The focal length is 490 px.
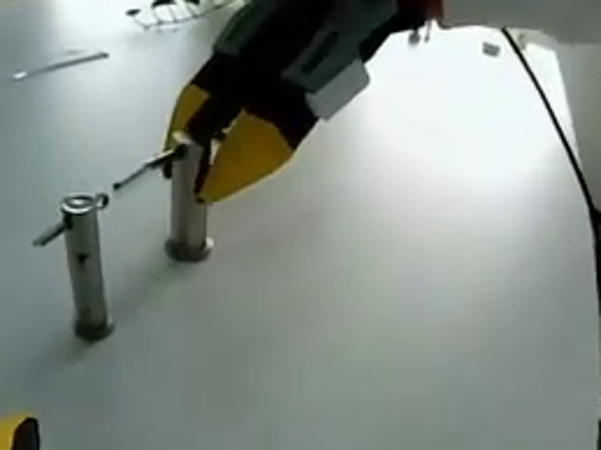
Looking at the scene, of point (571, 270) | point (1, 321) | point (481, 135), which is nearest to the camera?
point (1, 321)

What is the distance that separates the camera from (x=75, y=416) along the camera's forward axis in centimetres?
16.1

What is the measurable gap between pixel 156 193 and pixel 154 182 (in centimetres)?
1.6

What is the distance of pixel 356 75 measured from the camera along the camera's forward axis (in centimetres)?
22.7

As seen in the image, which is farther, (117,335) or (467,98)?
(467,98)

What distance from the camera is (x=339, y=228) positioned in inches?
11.94

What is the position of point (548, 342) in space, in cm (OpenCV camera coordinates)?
(13.4, 6.4, 23.8)

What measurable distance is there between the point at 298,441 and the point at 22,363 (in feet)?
0.38

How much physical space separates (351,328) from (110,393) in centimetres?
11.4

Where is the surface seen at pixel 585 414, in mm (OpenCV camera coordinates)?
(137, 92, 195)

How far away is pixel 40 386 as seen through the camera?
0.17 metres

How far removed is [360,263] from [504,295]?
0.288ft

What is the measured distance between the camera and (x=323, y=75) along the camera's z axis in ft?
0.72

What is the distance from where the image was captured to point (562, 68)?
2.08 meters

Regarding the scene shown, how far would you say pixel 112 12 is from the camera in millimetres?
814

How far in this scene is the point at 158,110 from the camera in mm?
424

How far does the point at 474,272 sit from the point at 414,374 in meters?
0.10

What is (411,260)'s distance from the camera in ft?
0.94

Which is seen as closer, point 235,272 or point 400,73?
point 235,272

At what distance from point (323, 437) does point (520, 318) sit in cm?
14.0

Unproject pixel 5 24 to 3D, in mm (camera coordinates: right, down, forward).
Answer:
(-509, -341, 684)

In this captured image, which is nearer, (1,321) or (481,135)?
(1,321)

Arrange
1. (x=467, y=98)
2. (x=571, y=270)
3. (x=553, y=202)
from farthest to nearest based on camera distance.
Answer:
(x=467, y=98)
(x=553, y=202)
(x=571, y=270)
